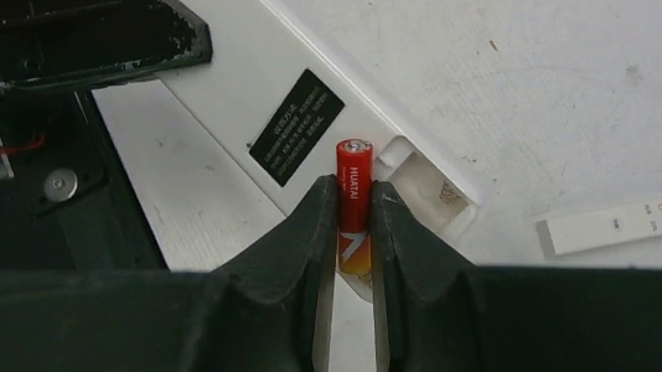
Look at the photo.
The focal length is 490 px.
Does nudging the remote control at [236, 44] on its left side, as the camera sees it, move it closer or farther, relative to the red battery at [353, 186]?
closer
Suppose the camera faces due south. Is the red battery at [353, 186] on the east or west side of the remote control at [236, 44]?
west
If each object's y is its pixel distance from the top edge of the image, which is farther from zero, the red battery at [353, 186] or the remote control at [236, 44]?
the red battery
